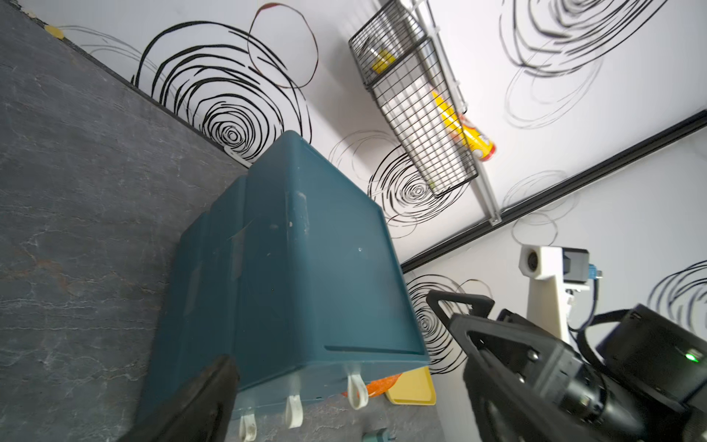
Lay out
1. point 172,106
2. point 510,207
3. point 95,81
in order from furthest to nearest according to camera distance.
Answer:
point 510,207 → point 172,106 → point 95,81

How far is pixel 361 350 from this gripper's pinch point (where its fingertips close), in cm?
8.9

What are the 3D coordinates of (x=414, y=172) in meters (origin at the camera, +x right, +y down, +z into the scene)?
(0.175, -0.133, 0.685)

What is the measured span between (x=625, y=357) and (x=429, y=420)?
0.568 m

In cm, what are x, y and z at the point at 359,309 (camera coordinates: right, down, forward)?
(0.7, 6.6, 20.1)

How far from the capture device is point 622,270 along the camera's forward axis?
636 mm

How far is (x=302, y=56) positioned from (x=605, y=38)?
23.33 inches

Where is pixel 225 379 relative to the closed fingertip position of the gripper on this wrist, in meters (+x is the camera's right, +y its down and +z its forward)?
(-0.046, 0.002, -0.006)

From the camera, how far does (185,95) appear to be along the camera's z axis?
443 millimetres

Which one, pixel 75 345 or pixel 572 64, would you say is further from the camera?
pixel 572 64

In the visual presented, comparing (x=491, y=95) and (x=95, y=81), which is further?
(x=491, y=95)

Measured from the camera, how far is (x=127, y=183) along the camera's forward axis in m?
0.317

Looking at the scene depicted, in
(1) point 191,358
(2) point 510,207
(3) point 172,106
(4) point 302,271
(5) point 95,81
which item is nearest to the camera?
(4) point 302,271

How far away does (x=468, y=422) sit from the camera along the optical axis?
0.696 m

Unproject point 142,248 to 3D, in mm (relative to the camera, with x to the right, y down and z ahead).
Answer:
(-251, 28, 297)

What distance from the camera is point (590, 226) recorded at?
712 mm

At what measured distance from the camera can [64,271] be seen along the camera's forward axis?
0.235 meters

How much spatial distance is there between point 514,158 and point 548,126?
0.097 meters

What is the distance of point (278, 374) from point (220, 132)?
1.626ft

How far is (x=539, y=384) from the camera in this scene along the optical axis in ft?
0.627

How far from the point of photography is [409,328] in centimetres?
26.4

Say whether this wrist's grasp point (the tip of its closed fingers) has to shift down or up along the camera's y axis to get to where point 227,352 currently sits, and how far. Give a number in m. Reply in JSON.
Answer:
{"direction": "down", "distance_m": 0.036}

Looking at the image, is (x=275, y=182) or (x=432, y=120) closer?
(x=275, y=182)

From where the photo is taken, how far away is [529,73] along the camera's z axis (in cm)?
51.7

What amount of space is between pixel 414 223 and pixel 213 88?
655mm

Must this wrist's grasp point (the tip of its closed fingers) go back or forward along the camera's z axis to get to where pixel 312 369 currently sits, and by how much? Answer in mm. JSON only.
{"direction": "forward", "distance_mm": 47}

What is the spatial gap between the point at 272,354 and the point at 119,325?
0.702ft
